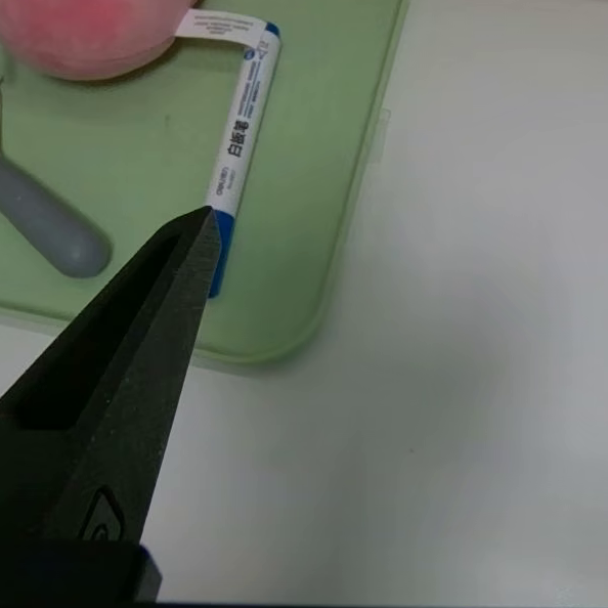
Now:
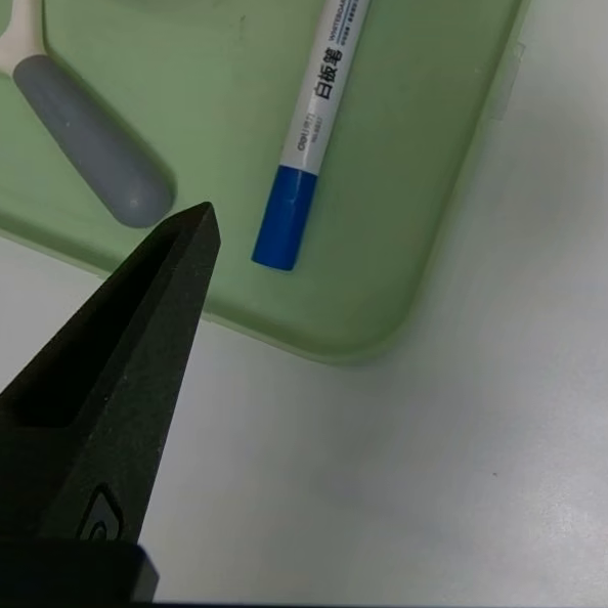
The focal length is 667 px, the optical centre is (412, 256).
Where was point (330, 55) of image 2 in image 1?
[239, 125]
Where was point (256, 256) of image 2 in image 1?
hidden
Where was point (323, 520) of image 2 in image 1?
[258, 519]
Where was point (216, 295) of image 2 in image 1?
hidden
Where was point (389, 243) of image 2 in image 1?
[298, 263]
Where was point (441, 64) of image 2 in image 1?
[327, 129]
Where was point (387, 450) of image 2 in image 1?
[312, 441]
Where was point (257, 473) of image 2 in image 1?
[191, 485]
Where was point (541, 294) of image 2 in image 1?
[429, 285]
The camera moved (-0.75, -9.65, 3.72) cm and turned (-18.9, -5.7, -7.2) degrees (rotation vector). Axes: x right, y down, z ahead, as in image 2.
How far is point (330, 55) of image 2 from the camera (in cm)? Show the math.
In image 1: (239, 125)
Lens distortion: small
Without the rotation = (239, 125) rotated by (18.9, 5.7, 7.2) degrees = (325, -143)
Shift in y = -143 - 55 = -198 px
Pixels from centre = -143 - 256 = -399 px
Depth = (focal length · move down - pixels from centre · move ahead) / shift = (667 · (-9.65) - (-399) · 3.72) / (-198) = (-6436.55 - (-1484.28)) / (-198) = -4952.27 / (-198) = 25.0 cm
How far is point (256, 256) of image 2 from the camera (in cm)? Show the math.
In image 1: hidden, so can't triangulate
Estimated depth ≈ 25.4 cm
